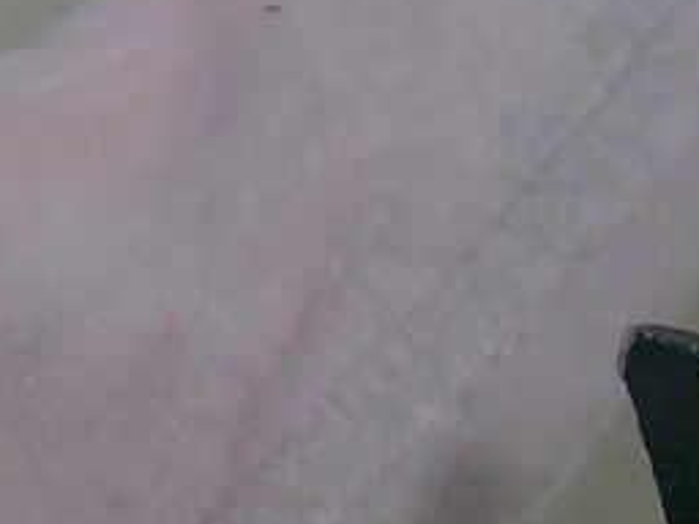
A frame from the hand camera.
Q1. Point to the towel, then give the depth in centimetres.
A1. [318, 293], 15.3 cm

